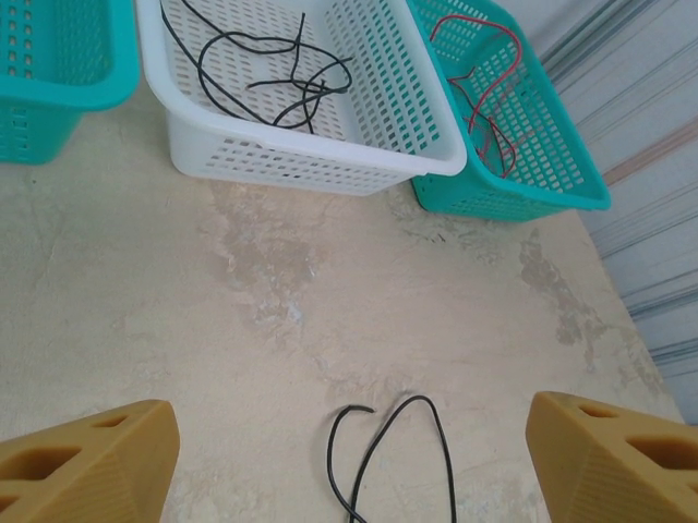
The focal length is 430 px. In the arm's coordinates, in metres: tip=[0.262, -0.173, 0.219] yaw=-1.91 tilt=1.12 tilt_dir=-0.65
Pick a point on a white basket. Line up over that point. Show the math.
White basket: at (388, 131)
Going straight down, the gripper lands at: (155, 483)
Gap right in the picture ≈ 0.138 m
Gap up in the picture ≈ 0.321 m
Picture right, in the arm's axes = (cos(yaw), sin(yaw)) = (cos(-1.91), sin(-1.91)) = (-0.333, -0.943)
Picture up, in the arm's axes = (-sin(yaw), cos(yaw)) = (0.943, -0.333)
Move = gap right × picture right + gap up × picture up = 0.138 × (-0.333, -0.943) + 0.321 × (0.943, -0.333) = (0.257, -0.237) m
Target = tip + move = (0.262, -0.173) + (0.257, -0.237) = (0.519, -0.410) m
Length of the move = √(0.257² + (-0.237)²) = 0.350 m
Lined up already (within 0.02 m)? 0.350 ≥ 0.02, so no
